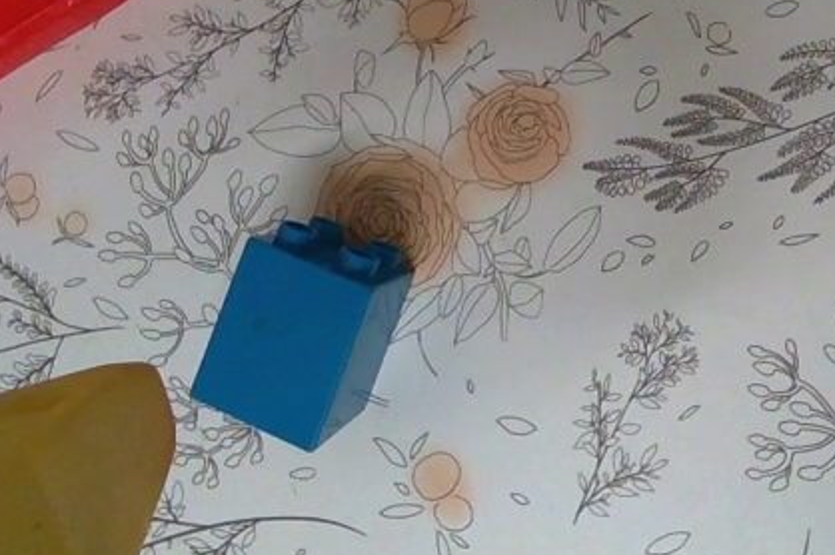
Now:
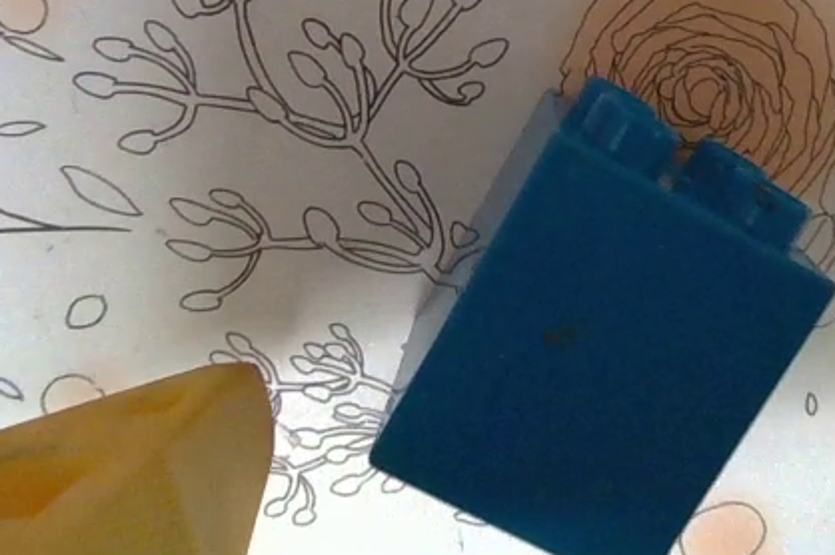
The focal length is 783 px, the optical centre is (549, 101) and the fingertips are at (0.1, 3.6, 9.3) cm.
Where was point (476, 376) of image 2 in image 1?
[229, 351]
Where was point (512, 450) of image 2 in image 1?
[248, 384]
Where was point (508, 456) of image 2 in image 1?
[247, 387]
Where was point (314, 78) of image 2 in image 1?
[203, 239]
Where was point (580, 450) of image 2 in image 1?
[276, 380]
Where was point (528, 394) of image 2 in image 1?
[251, 357]
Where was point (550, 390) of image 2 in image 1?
[260, 354]
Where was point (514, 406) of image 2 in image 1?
[246, 363]
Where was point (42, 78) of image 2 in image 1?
[85, 256]
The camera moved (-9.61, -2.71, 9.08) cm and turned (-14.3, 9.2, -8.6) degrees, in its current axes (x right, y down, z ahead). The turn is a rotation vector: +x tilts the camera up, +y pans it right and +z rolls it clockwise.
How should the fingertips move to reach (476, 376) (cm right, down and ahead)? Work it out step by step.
In image 1: (229, 351)
Lens distortion: small
With the camera's turn undone = (229, 351) rotated by (14.3, -9.2, 8.6) degrees = (66, 98)
Shift in x = 66 - 476 = -410 px
Pixels from centre = 66 - 549 = -483 px
Depth = (focal length · move right - pixels from centre · move ahead) / shift = (783 · (-9.61) - (-483) · 9.08) / (-410) = (-7524.63 - (-4385.64)) / (-410) = -3138.99 / (-410) = 7.7 cm
Right of the camera = (x - centre x) · depth / focal length = (476 - 549) · 7.7 / 783 = -0.7 cm
Down from the camera = (y - centre y) · depth / focal length = (376 - 101) · 7.7 / 783 = 2.7 cm
Offset = (right, down, depth) - fingertips = (-0.7, 2.7, 7.7) - (0.1, 3.6, 9.3) = (-0.8, -0.9, -1.6) cm
Would the fingertips close on that exact spot? maybe
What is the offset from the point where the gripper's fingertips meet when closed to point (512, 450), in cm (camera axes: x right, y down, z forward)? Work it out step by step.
In image 1: (248, 384)
Lens distortion: small
With the camera's turn undone = (248, 384) rotated by (14.3, -9.2, 8.6) degrees = (86, 133)
Shift in x = 86 - 512 = -426 px
Pixels from centre = 86 - 549 = -463 px
Depth = (focal length · move right - pixels from centre · move ahead) / shift = (783 · (-9.61) - (-463) · 9.08) / (-426) = (-7524.63 - (-4204.04)) / (-426) = -3320.59 / (-426) = 7.8 cm
Right of the camera = (x - centre x) · depth / focal length = (512 - 549) · 7.8 / 783 = -0.4 cm
Down from the camera = (y - centre y) · depth / focal length = (450 - 101) · 7.8 / 783 = 3.5 cm
Offset = (right, down, depth) - fingertips = (-0.4, 3.5, 7.8) - (0.1, 3.6, 9.3) = (-0.5, -0.1, -1.5) cm
Would the fingertips close on that exact spot? yes
